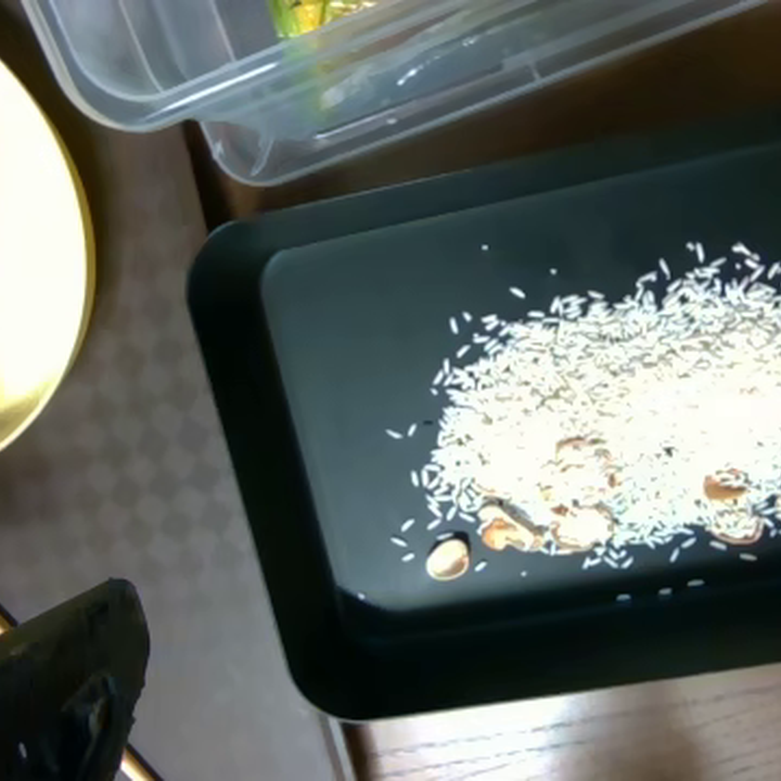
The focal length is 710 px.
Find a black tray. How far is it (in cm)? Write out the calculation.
Position in the image: (333, 280)
Edge pixels: (592, 145), (707, 669)
Span in the image = √((707 - 592)² + (669 - 145)²) = 536 px
Physical span ≈ 19.4 cm
Distance = focal length × physical span / span in the image = 710 × 19.4 / 536 = 25.7 cm
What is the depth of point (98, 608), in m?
0.09
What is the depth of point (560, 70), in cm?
24.9
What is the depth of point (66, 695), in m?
0.08
